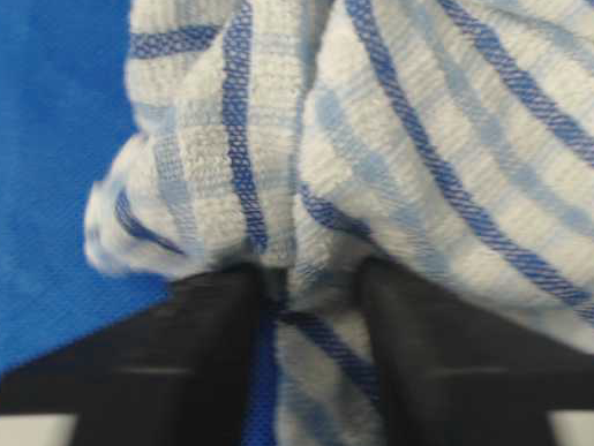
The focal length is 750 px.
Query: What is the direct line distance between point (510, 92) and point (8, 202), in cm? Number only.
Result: 11.4
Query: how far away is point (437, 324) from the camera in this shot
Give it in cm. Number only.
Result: 10.8
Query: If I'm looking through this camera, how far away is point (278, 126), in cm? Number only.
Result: 12.7
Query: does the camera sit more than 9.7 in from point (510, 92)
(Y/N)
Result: N
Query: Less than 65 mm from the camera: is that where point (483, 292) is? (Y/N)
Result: N
